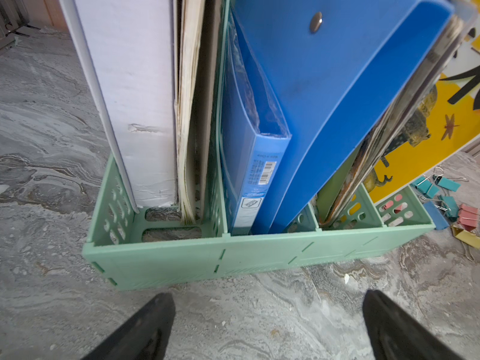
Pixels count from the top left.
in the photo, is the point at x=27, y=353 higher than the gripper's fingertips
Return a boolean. False
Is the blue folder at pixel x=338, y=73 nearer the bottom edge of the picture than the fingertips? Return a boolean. False
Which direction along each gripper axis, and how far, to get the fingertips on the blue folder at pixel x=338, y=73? Right 2.9 centimeters / up 8.9 centimeters / forward 3.1 centimeters
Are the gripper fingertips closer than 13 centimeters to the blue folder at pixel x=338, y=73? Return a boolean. True
